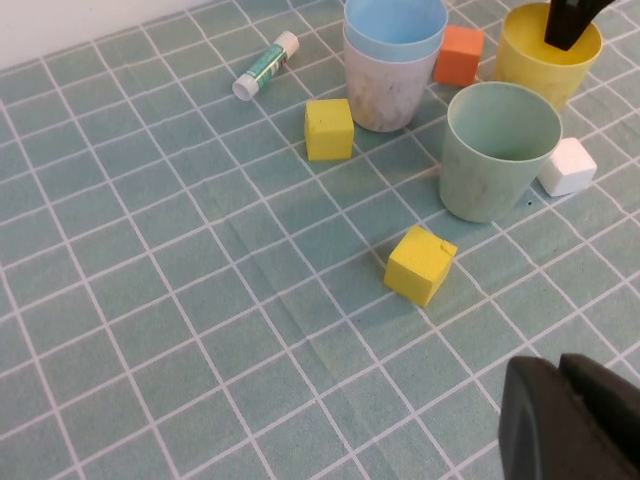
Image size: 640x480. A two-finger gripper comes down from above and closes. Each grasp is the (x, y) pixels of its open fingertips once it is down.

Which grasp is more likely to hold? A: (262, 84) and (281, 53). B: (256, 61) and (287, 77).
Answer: B

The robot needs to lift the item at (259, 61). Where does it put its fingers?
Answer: [[252, 59], [292, 78]]

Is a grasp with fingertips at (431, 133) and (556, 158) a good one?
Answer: Yes

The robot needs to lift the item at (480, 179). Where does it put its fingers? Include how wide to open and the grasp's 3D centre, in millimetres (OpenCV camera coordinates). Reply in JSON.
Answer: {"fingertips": [[433, 131], [555, 170]], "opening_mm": 90, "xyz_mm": [123, -69, 439]}

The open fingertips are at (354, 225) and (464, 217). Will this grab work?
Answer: No

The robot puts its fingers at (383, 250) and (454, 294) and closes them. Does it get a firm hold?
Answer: Yes

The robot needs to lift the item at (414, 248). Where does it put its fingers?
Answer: [[382, 253], [453, 293]]

